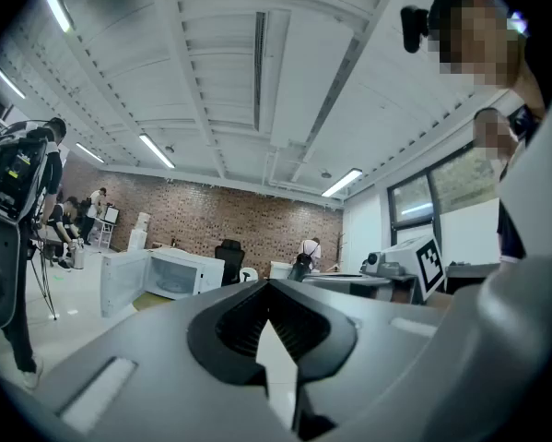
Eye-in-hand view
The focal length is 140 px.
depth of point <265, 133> 2.10 meters
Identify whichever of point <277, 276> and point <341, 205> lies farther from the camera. Point <341, 205>
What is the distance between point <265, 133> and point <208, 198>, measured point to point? 2.19 meters
